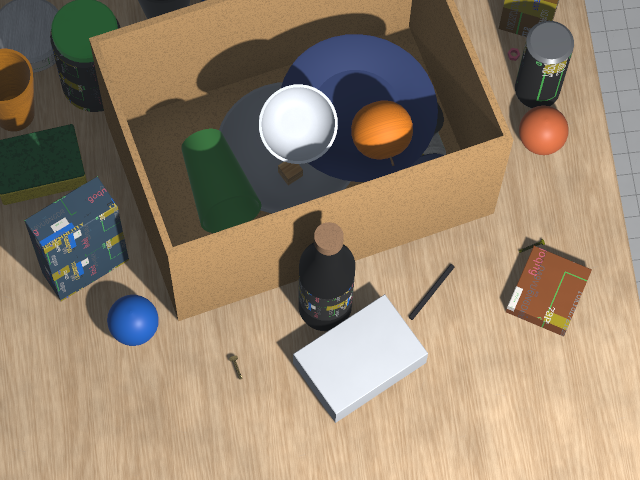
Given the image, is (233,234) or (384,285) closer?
(233,234)

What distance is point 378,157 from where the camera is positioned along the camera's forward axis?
2247 millimetres

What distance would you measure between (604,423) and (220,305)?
17.54 inches

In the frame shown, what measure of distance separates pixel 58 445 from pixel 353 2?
1.941 ft

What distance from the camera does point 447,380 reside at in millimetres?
2322

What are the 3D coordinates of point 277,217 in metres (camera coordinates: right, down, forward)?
(-0.044, -0.023, 2.150)

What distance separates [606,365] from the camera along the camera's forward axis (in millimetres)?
2331

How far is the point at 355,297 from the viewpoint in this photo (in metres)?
2.35

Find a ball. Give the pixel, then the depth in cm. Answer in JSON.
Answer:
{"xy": [132, 320], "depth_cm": 228.3}

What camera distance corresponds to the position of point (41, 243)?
2184mm

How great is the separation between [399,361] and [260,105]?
0.35m

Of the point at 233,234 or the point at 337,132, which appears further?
the point at 337,132

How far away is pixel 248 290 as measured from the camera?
232.9 cm

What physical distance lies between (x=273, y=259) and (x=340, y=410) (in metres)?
0.18

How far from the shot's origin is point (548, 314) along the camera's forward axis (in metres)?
2.32

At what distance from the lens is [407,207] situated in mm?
2261

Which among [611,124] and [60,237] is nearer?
[60,237]

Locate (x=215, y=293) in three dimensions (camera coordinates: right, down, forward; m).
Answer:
(-0.115, 0.059, 2.297)

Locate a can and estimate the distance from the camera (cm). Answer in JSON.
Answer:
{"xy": [544, 64], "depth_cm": 231.5}
